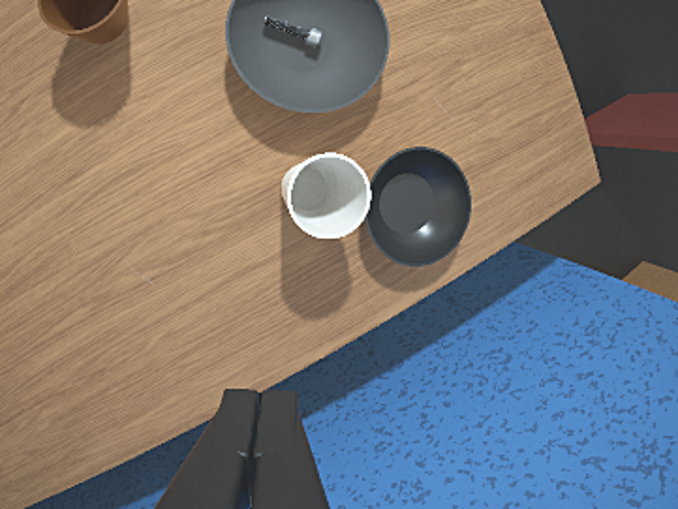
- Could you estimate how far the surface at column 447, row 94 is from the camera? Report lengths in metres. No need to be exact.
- Roughly 0.48 metres.
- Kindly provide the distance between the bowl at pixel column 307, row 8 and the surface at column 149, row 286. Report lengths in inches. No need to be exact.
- It comes to 13 inches.
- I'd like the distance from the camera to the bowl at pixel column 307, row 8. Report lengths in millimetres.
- Depth: 411 millimetres.
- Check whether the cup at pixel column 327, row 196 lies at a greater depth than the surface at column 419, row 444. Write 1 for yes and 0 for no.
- 0
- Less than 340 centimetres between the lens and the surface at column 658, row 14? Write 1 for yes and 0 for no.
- 1
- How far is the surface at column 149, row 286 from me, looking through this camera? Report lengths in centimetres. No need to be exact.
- It's 43 centimetres away.
